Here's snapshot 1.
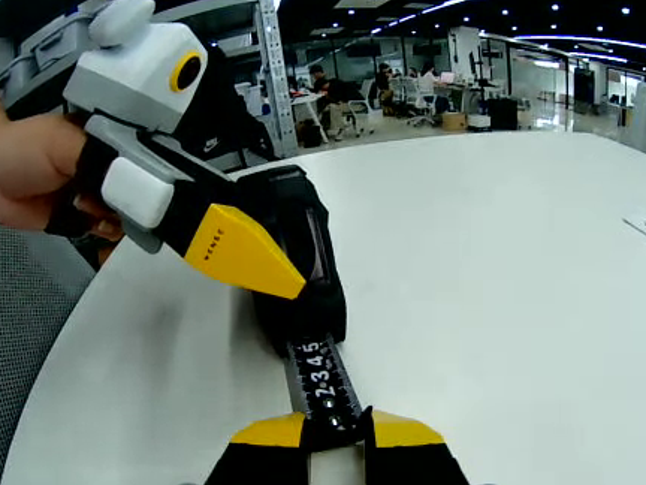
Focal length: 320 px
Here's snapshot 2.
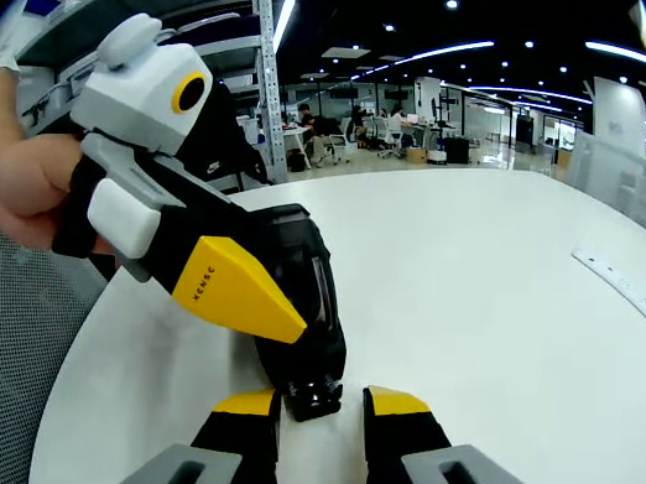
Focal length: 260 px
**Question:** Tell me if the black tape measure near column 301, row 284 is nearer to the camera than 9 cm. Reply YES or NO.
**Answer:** NO

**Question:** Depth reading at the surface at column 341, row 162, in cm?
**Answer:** 440.8 cm

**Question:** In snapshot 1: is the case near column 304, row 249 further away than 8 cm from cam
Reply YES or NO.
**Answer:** YES

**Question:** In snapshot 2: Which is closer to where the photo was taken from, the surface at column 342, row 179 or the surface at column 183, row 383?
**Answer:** the surface at column 183, row 383

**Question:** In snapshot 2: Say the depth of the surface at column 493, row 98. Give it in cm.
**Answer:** 449.7 cm

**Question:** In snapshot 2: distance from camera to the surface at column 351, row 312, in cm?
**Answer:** 18.7 cm

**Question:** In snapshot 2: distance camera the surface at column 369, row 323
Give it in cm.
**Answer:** 17.6 cm

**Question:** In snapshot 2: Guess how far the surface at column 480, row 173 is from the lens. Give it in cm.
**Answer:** 59.7 cm

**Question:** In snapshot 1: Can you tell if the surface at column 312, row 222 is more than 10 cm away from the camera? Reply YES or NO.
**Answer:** YES

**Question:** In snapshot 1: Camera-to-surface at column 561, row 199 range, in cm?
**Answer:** 29.2 cm

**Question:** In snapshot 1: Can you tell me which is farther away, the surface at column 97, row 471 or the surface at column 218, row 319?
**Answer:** the surface at column 218, row 319

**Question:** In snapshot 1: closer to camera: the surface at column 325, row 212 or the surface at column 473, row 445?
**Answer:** the surface at column 473, row 445

